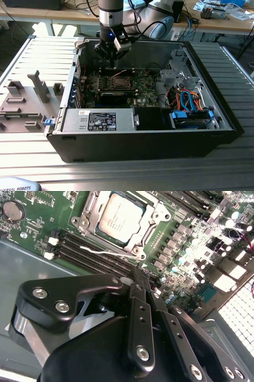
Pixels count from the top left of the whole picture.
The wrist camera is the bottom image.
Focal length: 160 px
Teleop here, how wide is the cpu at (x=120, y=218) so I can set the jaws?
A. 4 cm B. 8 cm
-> A. 4 cm
